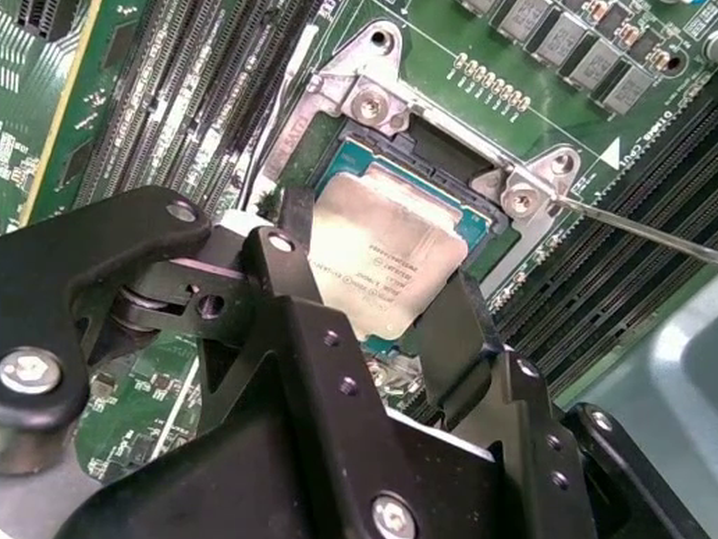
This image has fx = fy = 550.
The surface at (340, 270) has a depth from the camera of 15.0 centimeters.
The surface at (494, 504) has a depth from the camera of 8.2 centimeters.
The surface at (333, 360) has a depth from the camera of 8.0 centimeters.
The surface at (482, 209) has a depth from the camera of 14.6 centimeters.
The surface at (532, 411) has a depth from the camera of 9.9 centimeters.
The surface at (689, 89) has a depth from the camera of 13.7 centimeters.
